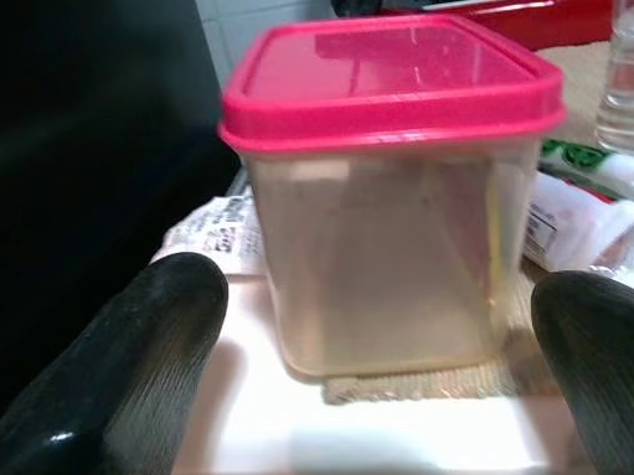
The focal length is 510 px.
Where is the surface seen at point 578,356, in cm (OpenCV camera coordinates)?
(4.5, 2.0, 8.3)

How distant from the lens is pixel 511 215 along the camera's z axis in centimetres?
10.2

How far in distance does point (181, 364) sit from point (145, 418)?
12 millimetres

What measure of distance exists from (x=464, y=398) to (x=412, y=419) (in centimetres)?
1.3

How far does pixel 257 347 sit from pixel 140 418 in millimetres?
77

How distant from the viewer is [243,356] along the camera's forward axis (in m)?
0.142

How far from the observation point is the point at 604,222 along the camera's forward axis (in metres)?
0.122

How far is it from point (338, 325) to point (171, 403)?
49 mm

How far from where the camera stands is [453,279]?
10.9 centimetres

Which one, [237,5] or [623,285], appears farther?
[237,5]

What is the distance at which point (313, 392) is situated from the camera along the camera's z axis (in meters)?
0.126

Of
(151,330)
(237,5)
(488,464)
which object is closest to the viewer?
(151,330)

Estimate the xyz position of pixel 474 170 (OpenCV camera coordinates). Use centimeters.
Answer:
(3.0, -1.3, 9.5)

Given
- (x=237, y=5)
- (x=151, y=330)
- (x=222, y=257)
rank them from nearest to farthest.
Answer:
(x=151, y=330) → (x=222, y=257) → (x=237, y=5)

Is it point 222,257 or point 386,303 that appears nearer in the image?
point 386,303

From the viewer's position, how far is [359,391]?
0.124 metres

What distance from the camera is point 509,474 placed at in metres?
0.101

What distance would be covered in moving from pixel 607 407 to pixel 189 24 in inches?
21.46

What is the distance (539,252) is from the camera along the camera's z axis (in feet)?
0.434

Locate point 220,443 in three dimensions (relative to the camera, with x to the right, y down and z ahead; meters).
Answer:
(-0.023, 0.049, 0.121)

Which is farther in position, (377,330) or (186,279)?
(377,330)

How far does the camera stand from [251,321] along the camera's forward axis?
0.152m
